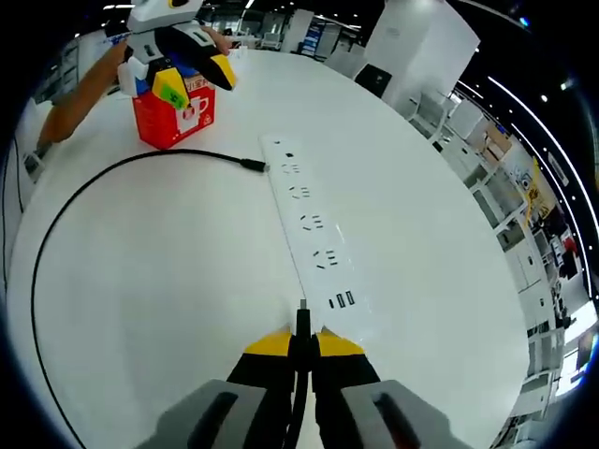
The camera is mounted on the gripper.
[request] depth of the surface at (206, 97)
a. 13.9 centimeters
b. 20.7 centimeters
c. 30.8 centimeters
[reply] b
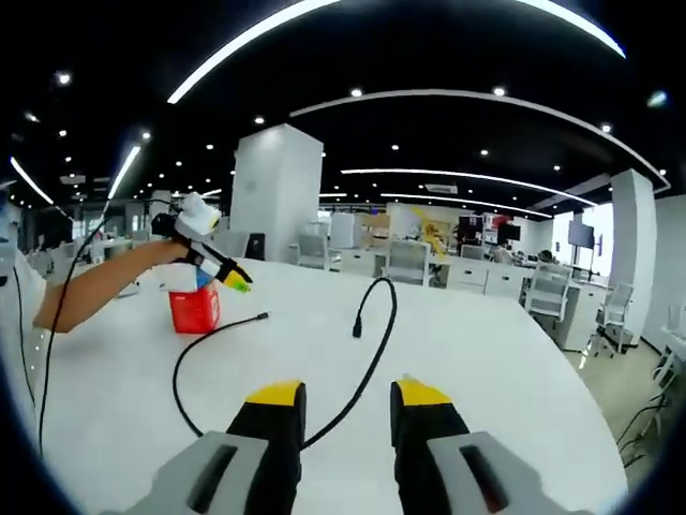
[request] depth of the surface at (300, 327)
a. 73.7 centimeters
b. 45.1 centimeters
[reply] b
